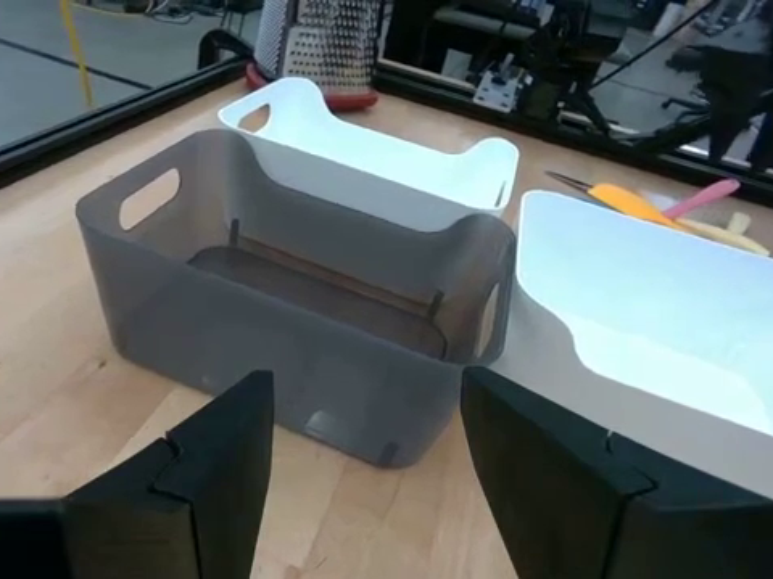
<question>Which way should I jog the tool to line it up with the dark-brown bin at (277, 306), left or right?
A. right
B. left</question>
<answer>B</answer>
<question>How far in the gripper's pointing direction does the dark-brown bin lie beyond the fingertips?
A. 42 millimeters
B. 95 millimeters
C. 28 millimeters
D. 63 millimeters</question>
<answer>B</answer>
